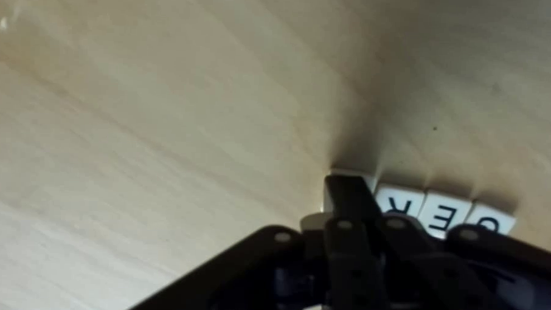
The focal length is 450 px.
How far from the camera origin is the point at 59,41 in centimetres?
14.8

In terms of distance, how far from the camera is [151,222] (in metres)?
0.179

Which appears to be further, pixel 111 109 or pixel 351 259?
pixel 111 109

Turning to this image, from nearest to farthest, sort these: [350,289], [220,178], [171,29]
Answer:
[350,289], [171,29], [220,178]

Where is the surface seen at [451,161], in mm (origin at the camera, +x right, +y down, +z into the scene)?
(67, 3, 172)

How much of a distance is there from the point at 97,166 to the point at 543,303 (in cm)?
14.7

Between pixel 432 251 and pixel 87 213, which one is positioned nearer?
pixel 432 251

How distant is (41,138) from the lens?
0.533 feet

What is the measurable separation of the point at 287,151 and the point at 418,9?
6.6 centimetres

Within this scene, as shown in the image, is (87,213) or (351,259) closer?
(351,259)

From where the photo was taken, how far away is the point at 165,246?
0.184 m

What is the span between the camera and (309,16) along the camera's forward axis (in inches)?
5.80

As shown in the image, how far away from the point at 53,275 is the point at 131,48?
0.106 meters

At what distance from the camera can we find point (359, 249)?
113 millimetres

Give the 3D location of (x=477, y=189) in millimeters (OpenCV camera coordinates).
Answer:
(79, 14, 177)

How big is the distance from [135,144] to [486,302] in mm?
124

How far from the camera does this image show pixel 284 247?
116 millimetres

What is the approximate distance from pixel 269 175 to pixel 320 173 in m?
0.019

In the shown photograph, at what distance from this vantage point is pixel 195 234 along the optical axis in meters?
0.182

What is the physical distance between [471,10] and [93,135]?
13.9 centimetres

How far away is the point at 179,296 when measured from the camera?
0.097 metres

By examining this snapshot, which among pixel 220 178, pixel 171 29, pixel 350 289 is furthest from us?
pixel 220 178

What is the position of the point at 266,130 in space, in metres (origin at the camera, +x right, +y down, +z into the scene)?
(-0.004, -0.009, 0.164)
